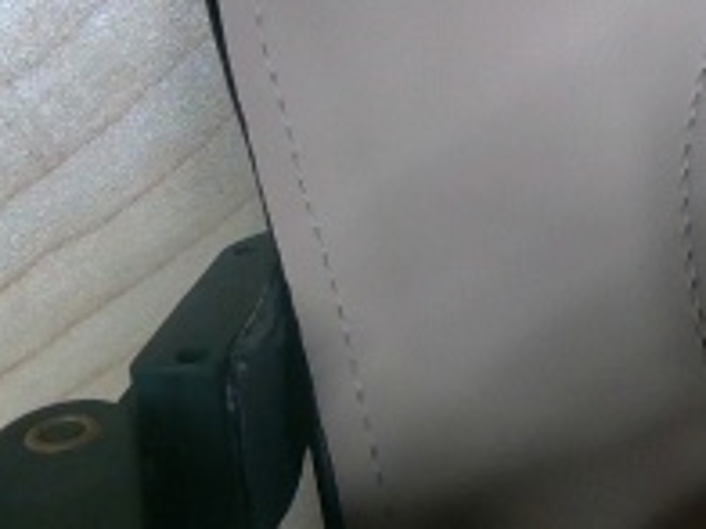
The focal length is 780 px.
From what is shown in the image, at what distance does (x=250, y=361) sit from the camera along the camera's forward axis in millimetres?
77

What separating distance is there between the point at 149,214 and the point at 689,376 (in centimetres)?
7.5

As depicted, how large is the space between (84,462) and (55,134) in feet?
0.19

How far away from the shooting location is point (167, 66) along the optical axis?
111 millimetres

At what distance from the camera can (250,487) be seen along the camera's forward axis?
0.251ft

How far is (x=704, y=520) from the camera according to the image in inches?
2.91

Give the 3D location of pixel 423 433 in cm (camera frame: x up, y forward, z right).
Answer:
(-1.8, 8.1, 0.8)

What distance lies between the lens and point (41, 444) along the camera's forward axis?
0.240ft

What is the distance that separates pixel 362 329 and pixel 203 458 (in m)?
0.02

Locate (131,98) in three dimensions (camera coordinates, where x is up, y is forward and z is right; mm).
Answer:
(22, 112, -29)

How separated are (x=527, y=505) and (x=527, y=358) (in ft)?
0.05

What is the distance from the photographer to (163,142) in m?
0.11

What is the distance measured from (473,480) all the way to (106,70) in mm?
73

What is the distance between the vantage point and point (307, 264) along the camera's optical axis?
84 mm

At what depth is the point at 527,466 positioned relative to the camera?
7.9cm

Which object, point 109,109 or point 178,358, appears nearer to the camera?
point 178,358

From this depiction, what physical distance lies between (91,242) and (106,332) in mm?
13

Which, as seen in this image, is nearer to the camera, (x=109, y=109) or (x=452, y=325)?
(x=452, y=325)

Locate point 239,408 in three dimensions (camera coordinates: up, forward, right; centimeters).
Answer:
(-1.4, 7.5, -1.0)

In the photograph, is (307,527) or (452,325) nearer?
(452,325)

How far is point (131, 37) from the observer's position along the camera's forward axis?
11.1 centimetres
